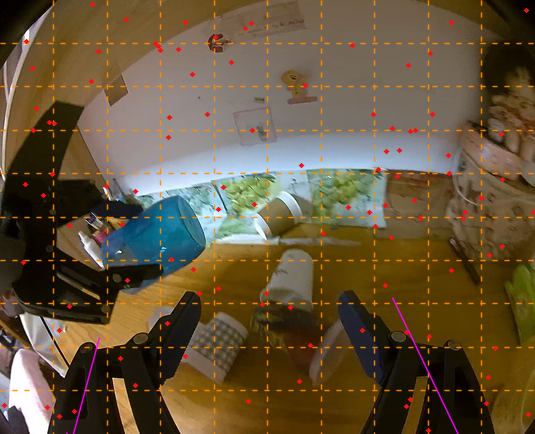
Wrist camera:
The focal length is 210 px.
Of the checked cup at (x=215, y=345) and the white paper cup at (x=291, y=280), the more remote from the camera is the white paper cup.
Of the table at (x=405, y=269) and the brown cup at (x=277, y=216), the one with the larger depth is the brown cup.
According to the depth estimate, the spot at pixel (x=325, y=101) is 30.2 centimeters from the camera.
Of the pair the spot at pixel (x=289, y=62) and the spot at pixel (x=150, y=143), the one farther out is the spot at pixel (x=150, y=143).
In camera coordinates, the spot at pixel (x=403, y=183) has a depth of 35.1 centimeters.
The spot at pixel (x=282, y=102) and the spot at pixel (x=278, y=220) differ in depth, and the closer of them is the spot at pixel (x=282, y=102).
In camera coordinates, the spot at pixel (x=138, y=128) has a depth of 40.4 centimeters.
